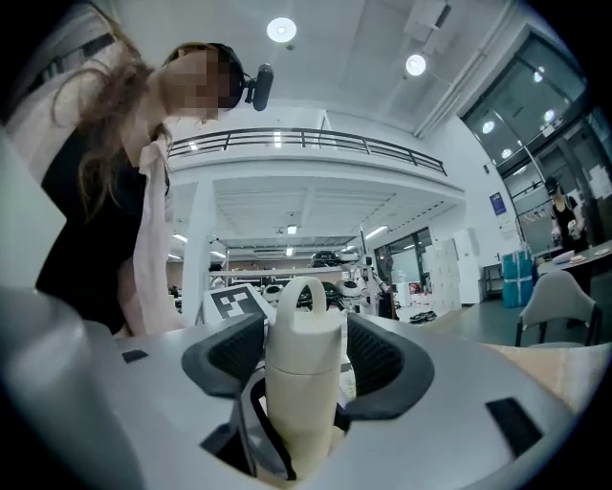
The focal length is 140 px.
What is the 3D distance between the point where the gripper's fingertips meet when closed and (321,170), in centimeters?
216.0

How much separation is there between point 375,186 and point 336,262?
1.483m

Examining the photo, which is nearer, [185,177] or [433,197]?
[185,177]

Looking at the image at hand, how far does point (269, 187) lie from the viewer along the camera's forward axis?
2.078 meters

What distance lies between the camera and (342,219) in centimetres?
388.2

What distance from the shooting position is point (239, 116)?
3.302m

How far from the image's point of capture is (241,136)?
7.330ft

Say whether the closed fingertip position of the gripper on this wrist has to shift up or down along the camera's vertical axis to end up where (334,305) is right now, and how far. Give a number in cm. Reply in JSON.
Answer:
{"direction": "down", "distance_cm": 66.8}

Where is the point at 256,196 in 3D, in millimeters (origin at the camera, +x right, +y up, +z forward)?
(-890, 897, 2633)

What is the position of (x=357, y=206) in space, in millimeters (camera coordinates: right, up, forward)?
(1292, 886, 3269)

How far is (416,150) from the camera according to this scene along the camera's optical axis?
3.043 meters

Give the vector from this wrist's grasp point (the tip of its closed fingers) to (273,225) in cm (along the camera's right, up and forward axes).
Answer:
(-78.6, 54.2, 376.3)

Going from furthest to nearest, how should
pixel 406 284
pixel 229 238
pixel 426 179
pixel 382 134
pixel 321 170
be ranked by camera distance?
pixel 406 284, pixel 382 134, pixel 426 179, pixel 321 170, pixel 229 238

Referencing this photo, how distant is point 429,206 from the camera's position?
3.327 m

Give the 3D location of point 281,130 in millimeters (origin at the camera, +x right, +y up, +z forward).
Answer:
(-401, 2113, 2290)

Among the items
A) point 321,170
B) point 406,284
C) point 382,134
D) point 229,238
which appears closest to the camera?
point 229,238

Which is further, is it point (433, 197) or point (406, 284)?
point (406, 284)

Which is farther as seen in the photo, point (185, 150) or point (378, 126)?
point (378, 126)

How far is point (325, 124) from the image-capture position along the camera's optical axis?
3.025 meters

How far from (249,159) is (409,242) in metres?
5.670

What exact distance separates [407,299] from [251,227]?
18.224ft

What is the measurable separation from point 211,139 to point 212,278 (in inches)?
105.97

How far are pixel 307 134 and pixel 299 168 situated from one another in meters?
1.221

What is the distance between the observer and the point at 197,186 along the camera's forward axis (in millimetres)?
1645

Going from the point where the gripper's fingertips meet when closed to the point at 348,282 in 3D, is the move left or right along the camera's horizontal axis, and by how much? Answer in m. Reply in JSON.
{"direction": "right", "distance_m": 0.604}

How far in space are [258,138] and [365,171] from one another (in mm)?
1996

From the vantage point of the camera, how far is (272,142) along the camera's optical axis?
7.355 ft
